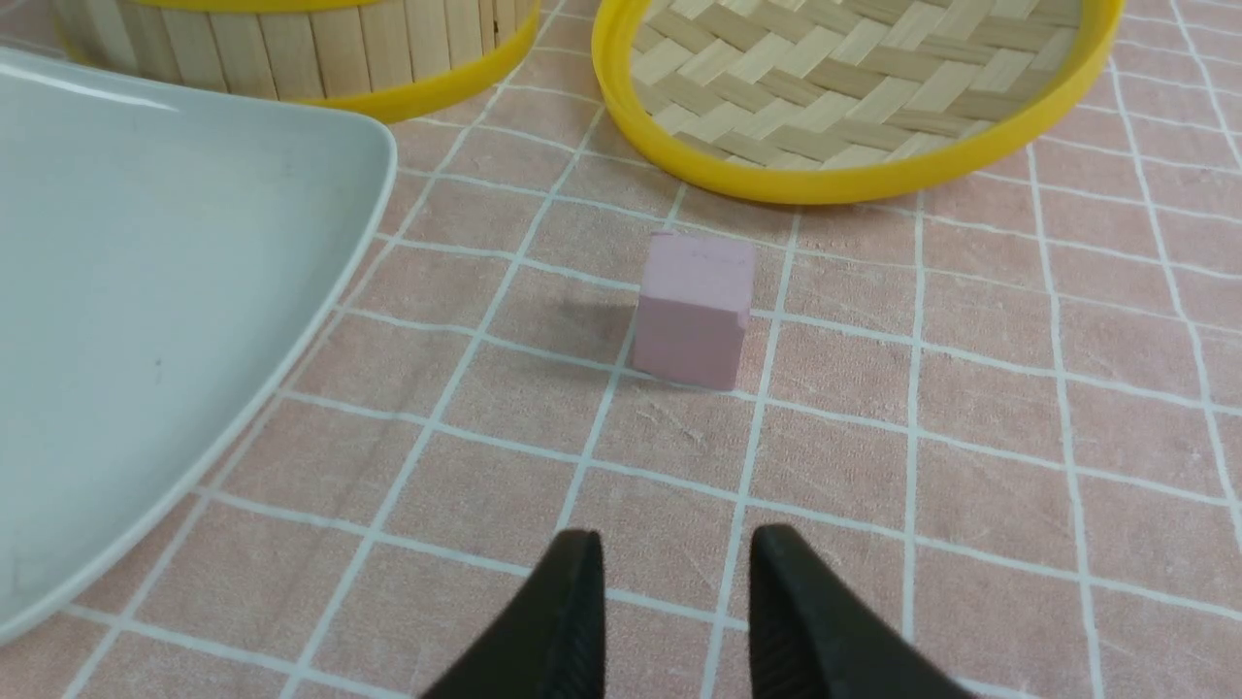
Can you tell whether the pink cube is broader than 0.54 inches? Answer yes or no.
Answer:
yes
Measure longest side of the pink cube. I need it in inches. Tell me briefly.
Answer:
It comes to about 1.9 inches.
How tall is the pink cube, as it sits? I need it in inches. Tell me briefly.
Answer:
It's 1.3 inches tall.
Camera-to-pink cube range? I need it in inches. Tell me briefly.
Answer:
Roughly 10.4 inches from the viewpoint.
